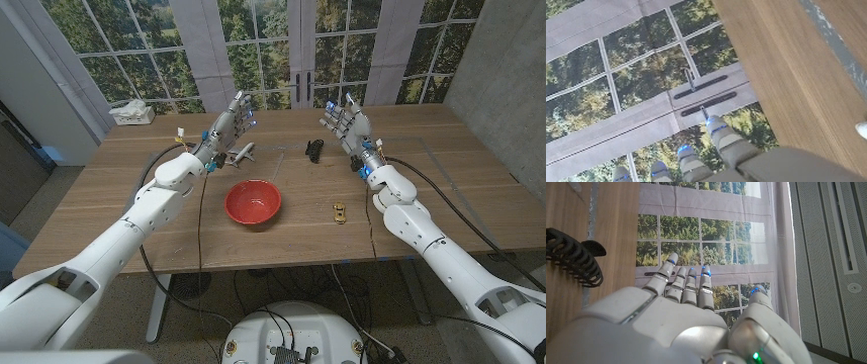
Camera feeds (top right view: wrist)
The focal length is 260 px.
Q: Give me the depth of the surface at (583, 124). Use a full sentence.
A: The surface at (583, 124) sits 56 cm from the camera.
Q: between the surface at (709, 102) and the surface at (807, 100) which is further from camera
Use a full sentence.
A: As for the surface at (709, 102) and the surface at (807, 100), the farther away is the surface at (709, 102).
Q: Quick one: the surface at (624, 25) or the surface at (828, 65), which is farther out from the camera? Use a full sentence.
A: Checking the surface at (828, 65) against the surface at (624, 25), the farther from the camera turns out to be the surface at (624, 25).
